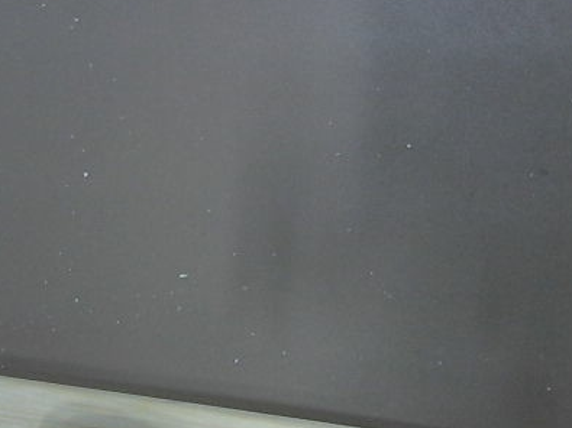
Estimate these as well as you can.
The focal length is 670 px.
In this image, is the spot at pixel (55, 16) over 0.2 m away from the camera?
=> yes
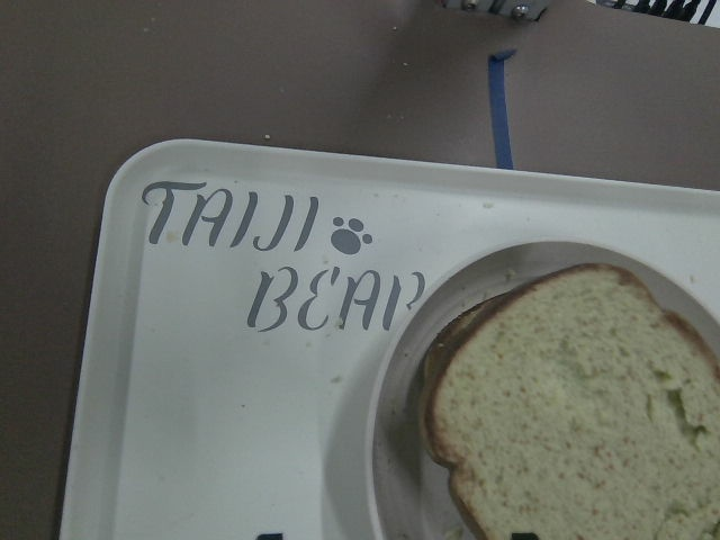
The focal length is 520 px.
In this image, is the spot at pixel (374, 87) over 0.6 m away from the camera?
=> no
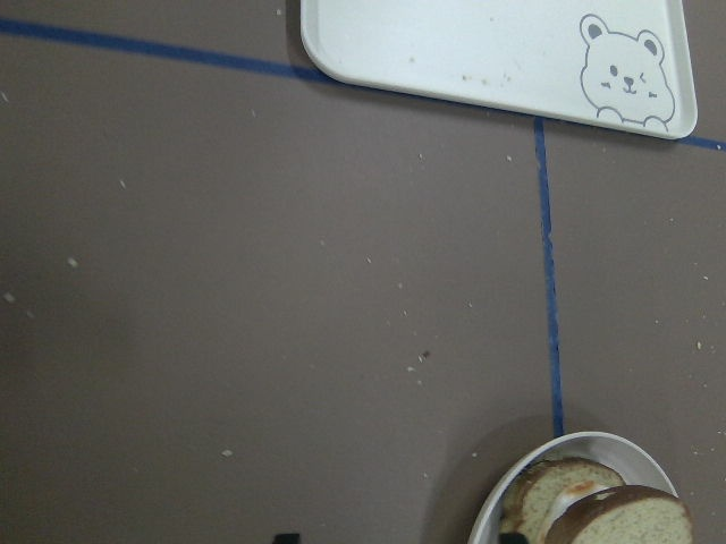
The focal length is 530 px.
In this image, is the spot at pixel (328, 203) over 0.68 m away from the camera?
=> no
